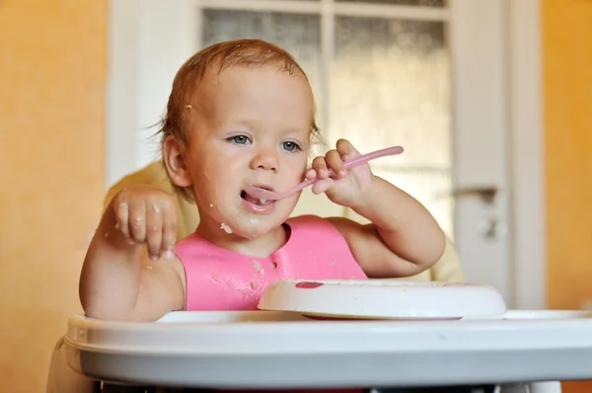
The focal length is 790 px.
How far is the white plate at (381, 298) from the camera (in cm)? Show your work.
Endpoints: (259, 298), (502, 298)
Actual size ≈ 19.1 cm
Size in the image = 502 − 259 = 243 px
Distance = focal length × actual size ÷ size in the image = 790 × 19.1 ÷ 243 = 62.1 cm
